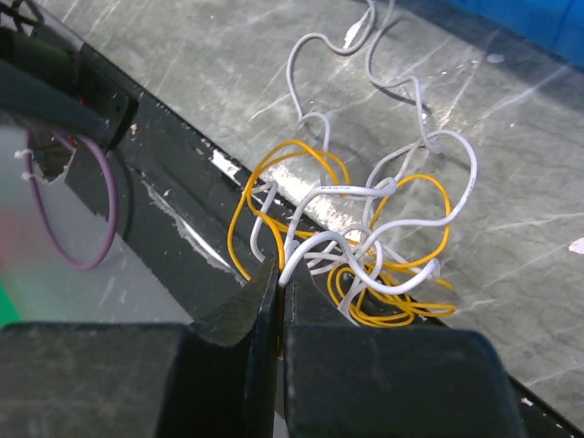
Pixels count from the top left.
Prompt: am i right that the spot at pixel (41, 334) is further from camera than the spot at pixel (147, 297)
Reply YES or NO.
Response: NO

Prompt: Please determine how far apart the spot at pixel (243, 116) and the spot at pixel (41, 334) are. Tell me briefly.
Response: approx 25.1 centimetres

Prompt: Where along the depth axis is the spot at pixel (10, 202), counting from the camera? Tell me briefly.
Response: 41.4 centimetres or so.

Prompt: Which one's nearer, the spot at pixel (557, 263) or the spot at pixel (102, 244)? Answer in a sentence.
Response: Pretty sure it's the spot at pixel (557, 263).

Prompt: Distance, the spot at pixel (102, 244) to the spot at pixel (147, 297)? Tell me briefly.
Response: Around 7.6 centimetres, point to point.

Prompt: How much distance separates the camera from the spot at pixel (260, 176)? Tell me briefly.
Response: Roughly 25.8 centimetres from the viewpoint.

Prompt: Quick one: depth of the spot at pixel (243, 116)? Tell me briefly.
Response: Around 26.8 centimetres.

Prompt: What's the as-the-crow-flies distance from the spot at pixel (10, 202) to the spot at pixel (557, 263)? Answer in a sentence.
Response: It comes to 52.4 centimetres.

